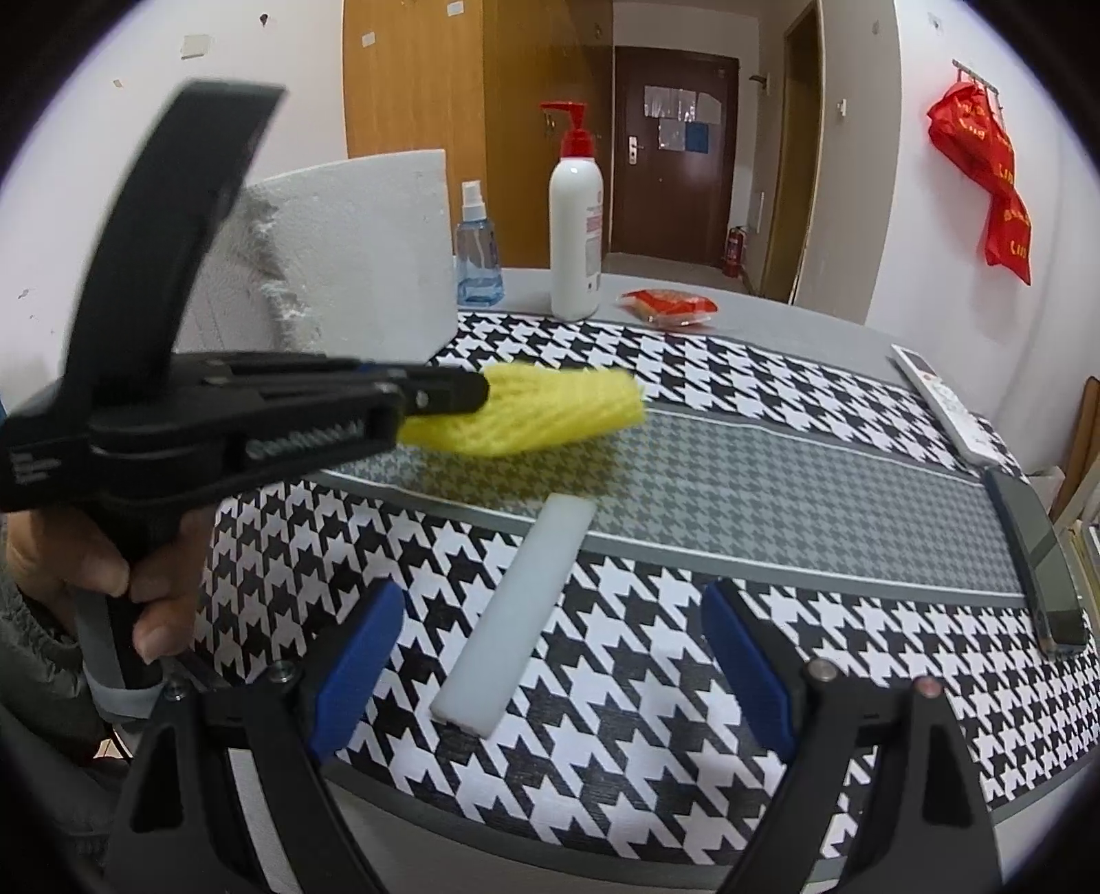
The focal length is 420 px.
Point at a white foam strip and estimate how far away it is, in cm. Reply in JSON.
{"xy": [475, 696], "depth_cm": 12.1}
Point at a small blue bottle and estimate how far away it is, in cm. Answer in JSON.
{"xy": [475, 237], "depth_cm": 35.6}
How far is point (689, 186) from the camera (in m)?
2.858
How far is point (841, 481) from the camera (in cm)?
20.3
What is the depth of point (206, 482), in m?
0.063
